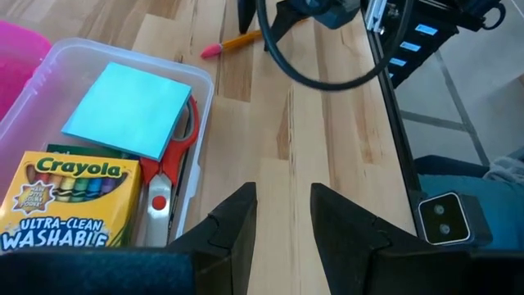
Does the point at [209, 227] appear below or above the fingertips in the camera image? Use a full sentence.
In the camera image, the point at [209, 227] is below the fingertips.
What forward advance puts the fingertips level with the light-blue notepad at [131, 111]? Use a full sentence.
The remaining forward travel before the fingers are even with the light-blue notepad at [131, 111] is 11.2 centimeters.
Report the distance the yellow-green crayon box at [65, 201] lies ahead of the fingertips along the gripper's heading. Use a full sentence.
Measured along the approach axis, the fingertips are short of the yellow-green crayon box at [65, 201] by 4.6 centimeters.
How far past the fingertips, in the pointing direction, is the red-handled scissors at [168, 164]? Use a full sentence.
The approach-axis offset between the TCP and the red-handled scissors at [168, 164] is 9.4 centimeters.
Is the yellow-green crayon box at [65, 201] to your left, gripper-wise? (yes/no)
Yes
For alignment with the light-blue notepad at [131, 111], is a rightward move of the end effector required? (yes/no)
No
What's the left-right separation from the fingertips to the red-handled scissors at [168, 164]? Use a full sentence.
For the fingers to line up with the red-handled scissors at [168, 164], the hand should shift 8.6 centimeters to the left.
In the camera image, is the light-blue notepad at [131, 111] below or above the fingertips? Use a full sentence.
In the camera image, the light-blue notepad at [131, 111] is above the fingertips.
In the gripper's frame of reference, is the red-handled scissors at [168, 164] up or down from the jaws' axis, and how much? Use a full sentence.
The up/down offset of the red-handled scissors at [168, 164] from the tool axis, in the gripper frame, is 2.6 centimeters down.
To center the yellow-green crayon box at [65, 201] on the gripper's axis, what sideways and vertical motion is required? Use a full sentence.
The in-plane displacement from the gripper axis to the yellow-green crayon box at [65, 201] amounts to 13.4 centimeters to the left and 3.1 centimeters down.
